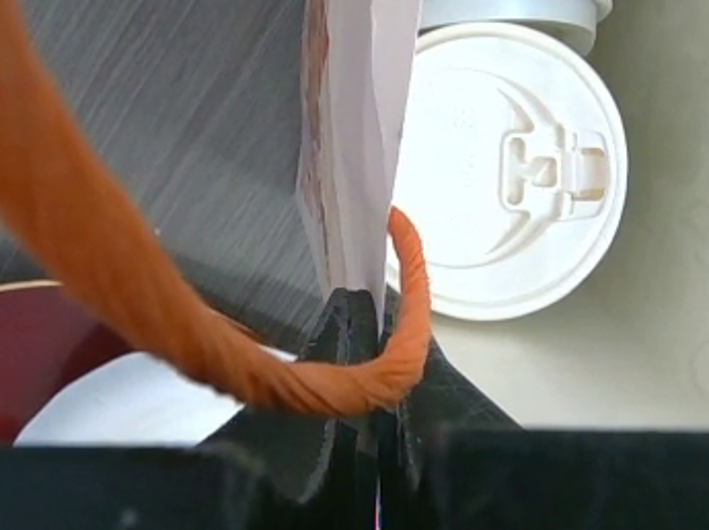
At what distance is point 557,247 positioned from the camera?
23.2 cm

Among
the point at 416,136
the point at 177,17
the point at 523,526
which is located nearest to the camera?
the point at 523,526

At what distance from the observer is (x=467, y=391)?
0.096m

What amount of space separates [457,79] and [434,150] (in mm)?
22

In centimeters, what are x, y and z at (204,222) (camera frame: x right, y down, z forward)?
(-7.2, -2.1, 39.6)

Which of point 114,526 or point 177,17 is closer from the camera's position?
point 114,526

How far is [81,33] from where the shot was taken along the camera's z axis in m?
0.362

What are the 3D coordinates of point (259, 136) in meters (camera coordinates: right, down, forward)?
(-0.045, -0.061, 0.383)

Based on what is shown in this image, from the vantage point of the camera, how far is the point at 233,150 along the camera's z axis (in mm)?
385

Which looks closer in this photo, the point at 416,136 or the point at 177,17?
the point at 416,136

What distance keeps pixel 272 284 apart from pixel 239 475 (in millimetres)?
375

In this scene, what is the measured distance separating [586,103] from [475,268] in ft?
0.188

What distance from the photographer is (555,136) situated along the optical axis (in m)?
0.229

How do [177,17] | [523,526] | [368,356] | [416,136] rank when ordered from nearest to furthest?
[523,526] < [368,356] < [416,136] < [177,17]

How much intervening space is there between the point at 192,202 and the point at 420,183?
0.602 ft

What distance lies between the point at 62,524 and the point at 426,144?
8.23 inches

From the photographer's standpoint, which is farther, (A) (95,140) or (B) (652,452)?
(A) (95,140)

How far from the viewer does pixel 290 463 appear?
7.4 centimetres

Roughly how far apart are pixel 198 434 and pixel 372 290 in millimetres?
293

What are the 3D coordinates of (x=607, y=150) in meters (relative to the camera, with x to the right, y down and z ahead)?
(0.072, -0.033, 0.226)

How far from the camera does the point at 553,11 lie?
239mm

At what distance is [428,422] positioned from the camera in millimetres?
87

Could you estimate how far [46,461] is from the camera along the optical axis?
3.5cm
